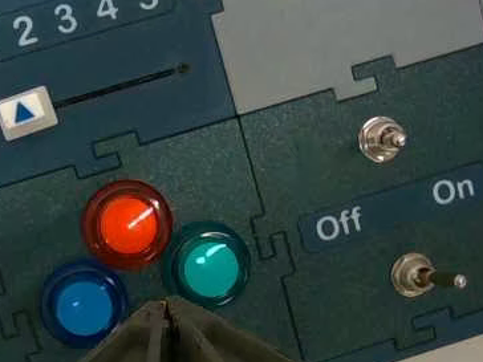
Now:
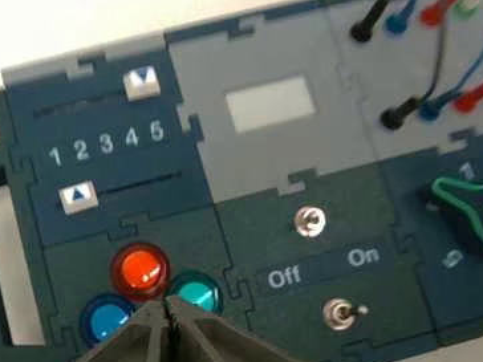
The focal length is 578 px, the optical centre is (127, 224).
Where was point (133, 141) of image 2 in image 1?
[109, 14]
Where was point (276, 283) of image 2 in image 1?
[327, 233]
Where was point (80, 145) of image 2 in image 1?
[22, 23]
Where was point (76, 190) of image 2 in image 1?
[20, 103]
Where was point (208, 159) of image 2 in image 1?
[230, 43]
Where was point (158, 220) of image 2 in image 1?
[152, 145]
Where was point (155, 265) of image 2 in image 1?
[149, 216]
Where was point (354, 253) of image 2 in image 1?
[441, 186]
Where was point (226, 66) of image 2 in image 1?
out of view
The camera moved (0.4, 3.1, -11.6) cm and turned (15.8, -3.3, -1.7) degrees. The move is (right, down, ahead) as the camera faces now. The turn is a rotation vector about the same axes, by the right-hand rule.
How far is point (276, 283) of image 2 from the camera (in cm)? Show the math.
Match in image 1: (327, 233)
Lens distortion: small
Without the rotation = (327, 233) rotated by (-15.8, 3.3, 1.7) degrees = (373, 407)
Disparity in y = 407 - 283 = 124 px
Pixels from centre = 407 - 224 = 183 px
Depth = (focal length * move down - pixels from centre * move ahead) / disparity = (578 * 3.1 - 183 * (-11.6)) / 124 = (1791.8 - (-2122.8)) / 124 = 3914.6 / 124 = 31.6 cm
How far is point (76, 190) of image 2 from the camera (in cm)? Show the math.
Match in image 1: (20, 103)
Lens distortion: small
Without the rotation = (20, 103) rotated by (-15.8, 3.3, 1.7) degrees = (57, 262)
Disparity in y = 262 - 190 = 72 px
Pixels from centre = 262 - 224 = 38 px
Depth = (focal length * move down - pixels from centre * move ahead) / disparity = (578 * 3.1 - 38 * (-11.6)) / 72 = (1791.8 - (-440.8)) / 72 = 2232.6 / 72 = 31.0 cm
